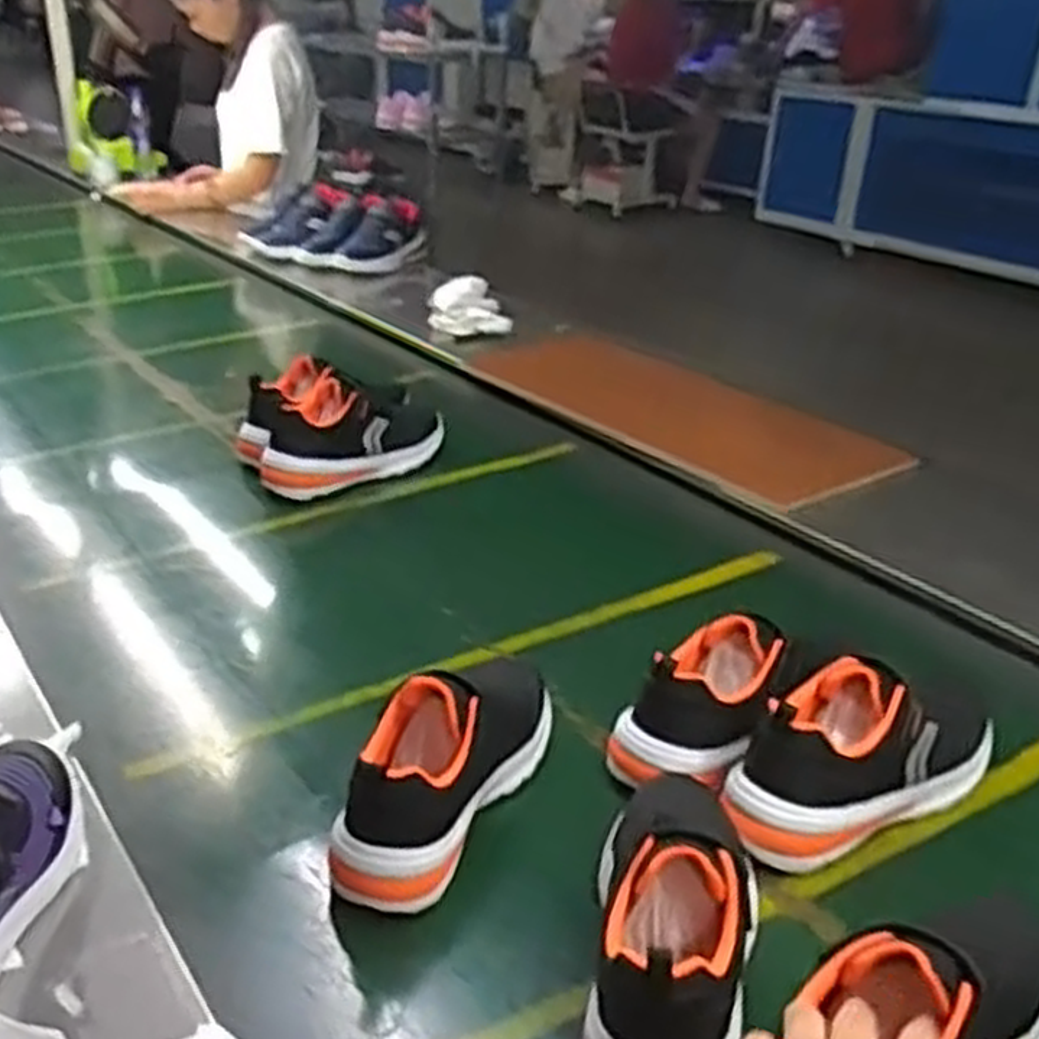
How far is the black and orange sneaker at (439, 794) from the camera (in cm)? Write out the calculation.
Edges: (508, 658), (370, 909)
True size across the view ≈ 20.5 cm
Size in the image = √((508 - 370)² + (909 - 658)²) = 286 px
Focal length ≈ 1100 px
Depth = focal length × true size / size in the image = 1100 × 20.5 / 286 = 78.8 cm
